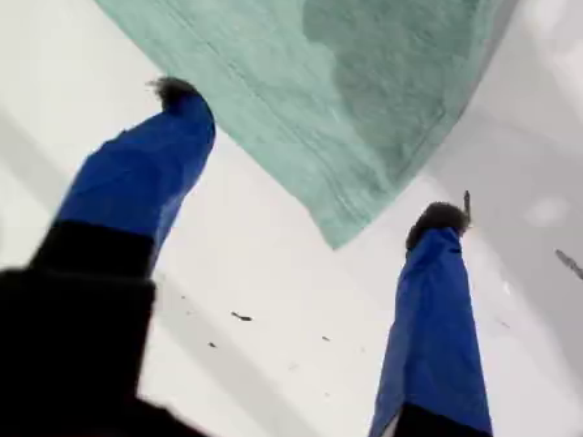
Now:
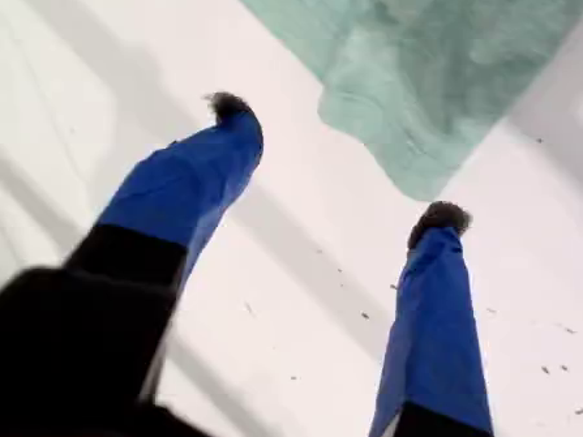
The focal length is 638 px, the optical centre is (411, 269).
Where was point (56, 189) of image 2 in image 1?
out of view
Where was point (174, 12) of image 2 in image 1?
out of view
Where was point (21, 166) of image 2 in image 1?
out of view
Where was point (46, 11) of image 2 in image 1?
out of view
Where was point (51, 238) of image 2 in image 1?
out of view
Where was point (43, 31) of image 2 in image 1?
out of view
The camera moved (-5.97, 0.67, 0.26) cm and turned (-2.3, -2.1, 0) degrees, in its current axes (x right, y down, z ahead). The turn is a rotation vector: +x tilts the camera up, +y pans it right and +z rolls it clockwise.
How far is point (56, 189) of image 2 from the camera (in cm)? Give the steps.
Same point in image 1: out of view, so can't triangulate
Depth ~ 34.7 cm
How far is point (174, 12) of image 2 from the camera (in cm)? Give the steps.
Same point in image 1: out of view, so can't triangulate
Depth ~ 24.8 cm
